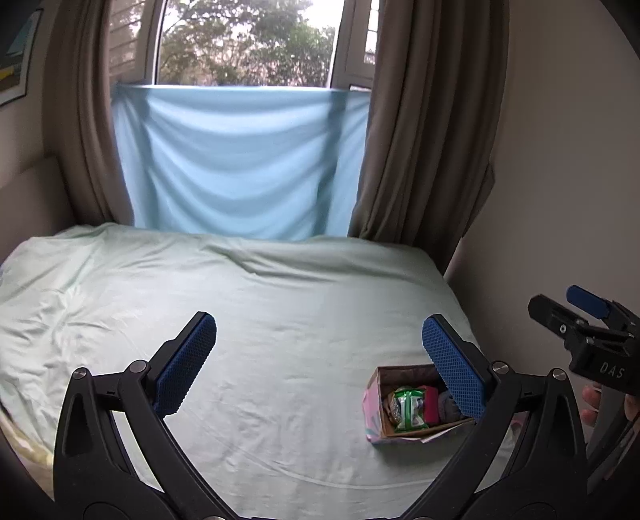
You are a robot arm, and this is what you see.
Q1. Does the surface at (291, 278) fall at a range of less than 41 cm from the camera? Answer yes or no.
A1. no

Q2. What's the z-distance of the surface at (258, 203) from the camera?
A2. about 109.5 cm

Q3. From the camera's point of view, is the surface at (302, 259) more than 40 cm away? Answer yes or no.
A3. yes

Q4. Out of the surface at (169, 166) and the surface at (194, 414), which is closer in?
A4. the surface at (194, 414)

